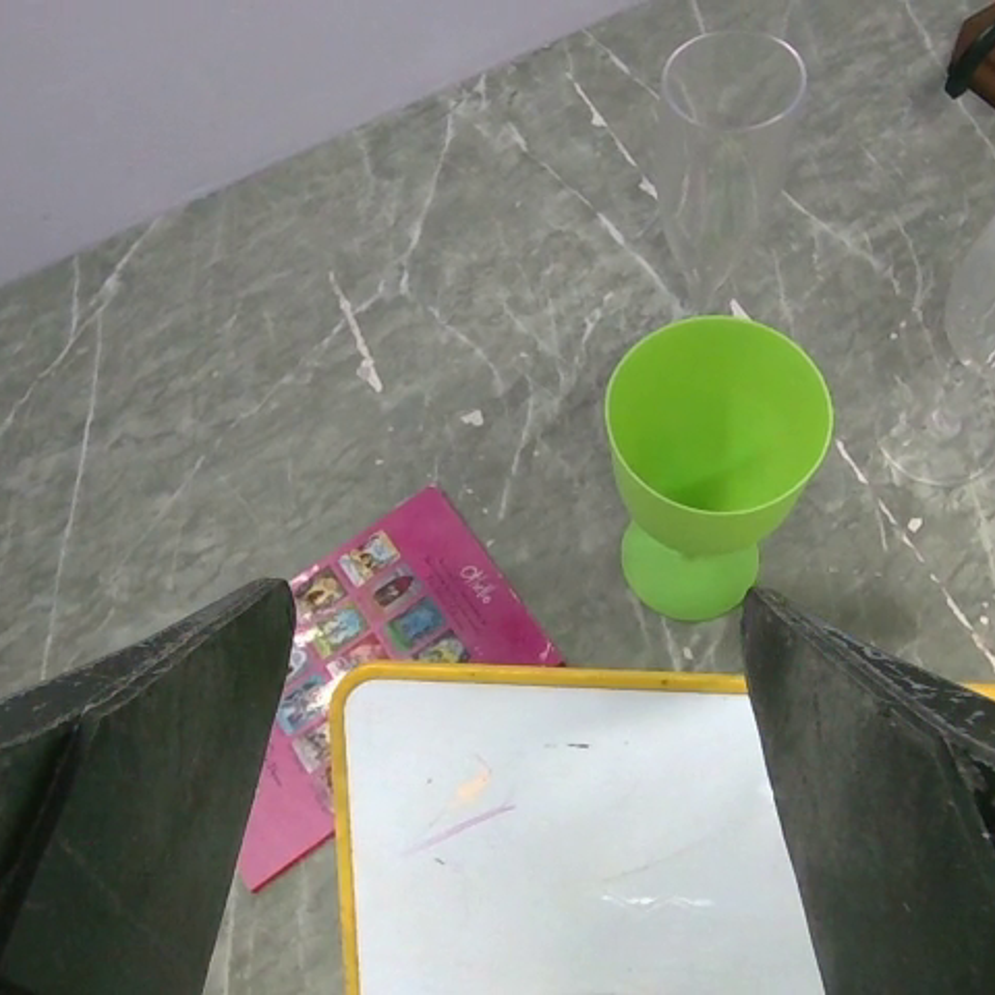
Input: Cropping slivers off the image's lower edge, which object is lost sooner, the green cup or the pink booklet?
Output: the pink booklet
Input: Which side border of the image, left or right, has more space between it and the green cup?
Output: left
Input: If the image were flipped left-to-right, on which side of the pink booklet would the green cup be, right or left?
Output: left
